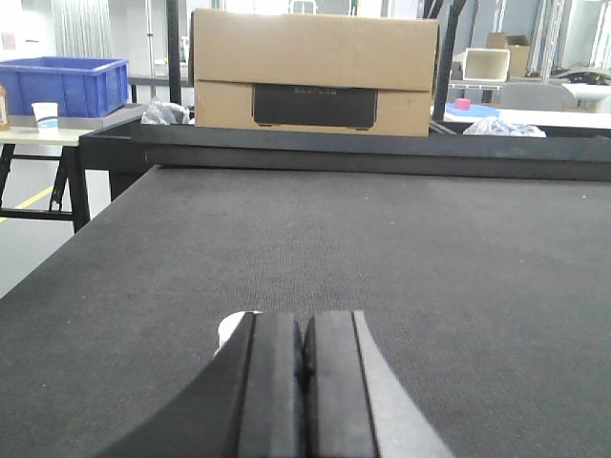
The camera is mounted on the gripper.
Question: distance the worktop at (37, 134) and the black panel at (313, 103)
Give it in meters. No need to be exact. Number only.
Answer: 0.9

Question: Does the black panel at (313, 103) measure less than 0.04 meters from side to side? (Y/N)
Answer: N

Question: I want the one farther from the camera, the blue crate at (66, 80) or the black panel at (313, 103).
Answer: blue crate

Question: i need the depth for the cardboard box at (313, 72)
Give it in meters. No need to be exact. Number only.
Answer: 1.0

